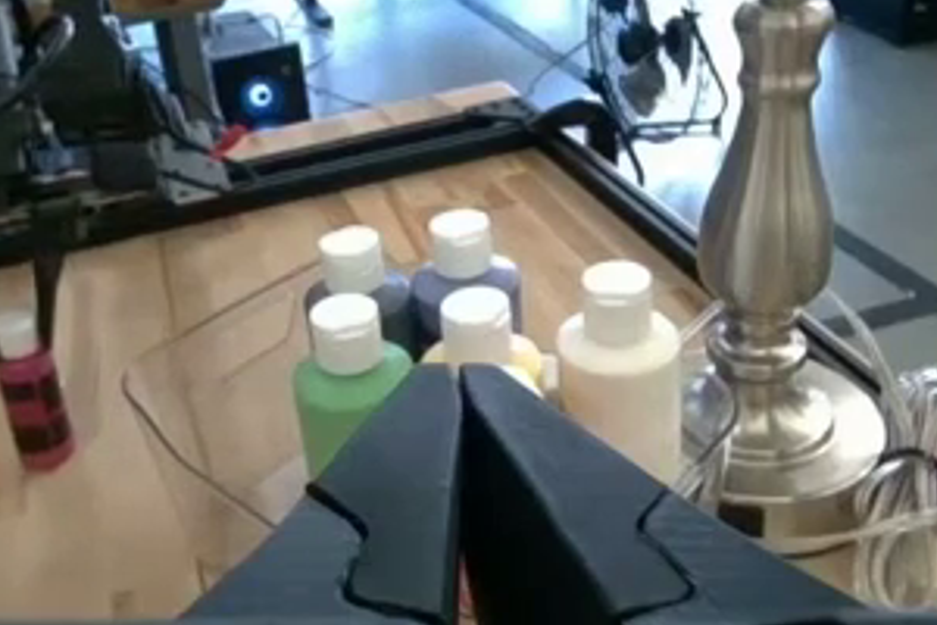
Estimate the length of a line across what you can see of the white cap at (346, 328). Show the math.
True size ≈ 3.0 cm
Endpoints: (346, 295), (346, 373)
Size in pixels = 373 - 295 = 78 px
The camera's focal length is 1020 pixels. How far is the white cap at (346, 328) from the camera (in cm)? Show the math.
Distance from the camera = focal length * true size / size in pixels = 1020 * 3.0 / 78 = 39.2 cm
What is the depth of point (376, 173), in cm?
90.8
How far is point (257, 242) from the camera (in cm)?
83.2
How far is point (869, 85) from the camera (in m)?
3.066
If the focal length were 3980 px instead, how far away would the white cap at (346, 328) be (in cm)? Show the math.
Distance from the camera = focal length * true size / size in pixels = 3980 * 3.0 / 78 = 153.1 cm
